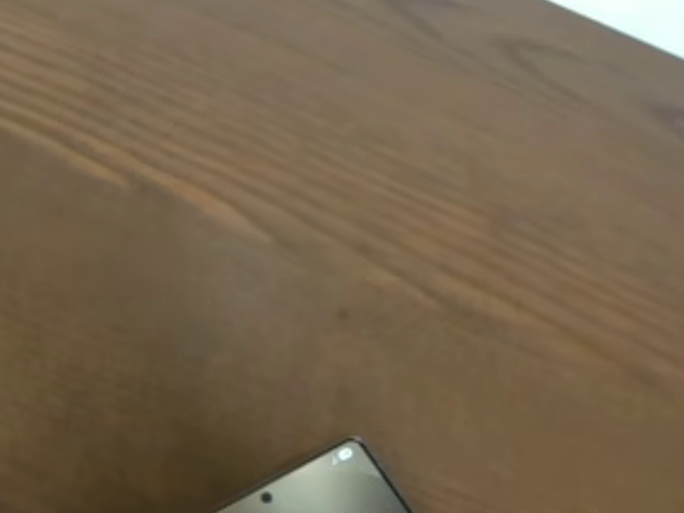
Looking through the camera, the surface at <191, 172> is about 13.1 in away.
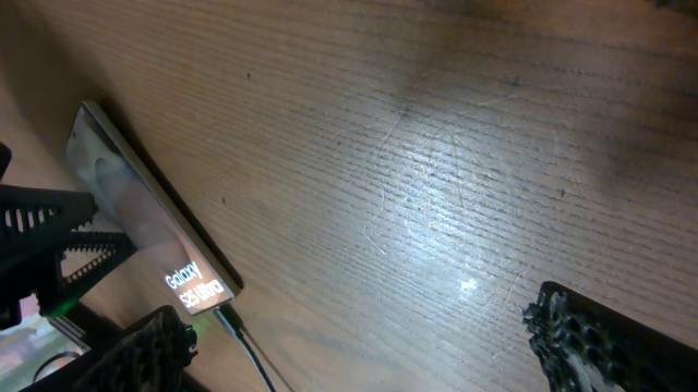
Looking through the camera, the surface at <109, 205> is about 10.5 in away.
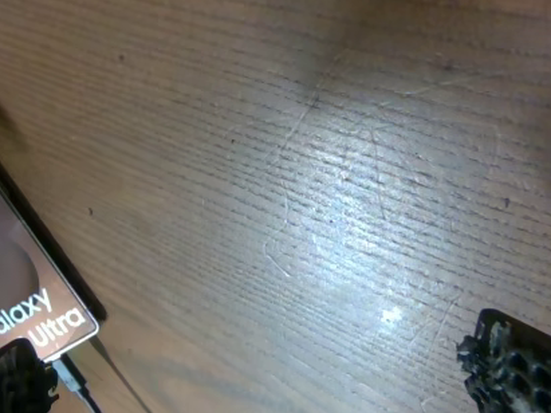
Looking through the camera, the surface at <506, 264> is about 5.4 in away.
